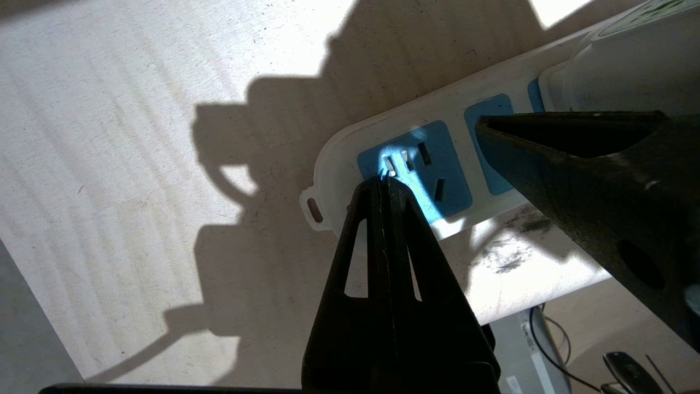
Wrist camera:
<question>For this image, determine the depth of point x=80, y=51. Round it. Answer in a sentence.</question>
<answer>The estimated depth of point x=80, y=51 from the camera is 14 centimetres.</answer>
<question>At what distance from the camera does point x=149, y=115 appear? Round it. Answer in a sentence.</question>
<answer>Looking through the camera, point x=149, y=115 is about 15 centimetres away.</answer>
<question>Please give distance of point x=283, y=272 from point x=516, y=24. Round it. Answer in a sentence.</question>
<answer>The segment joining point x=283, y=272 and point x=516, y=24 has a length of 15 centimetres.</answer>
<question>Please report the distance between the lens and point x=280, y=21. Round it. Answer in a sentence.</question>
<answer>The image puts point x=280, y=21 at a depth of 14 centimetres.</answer>
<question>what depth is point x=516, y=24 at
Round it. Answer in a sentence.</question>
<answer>Point x=516, y=24 is at a depth of 15 centimetres.</answer>
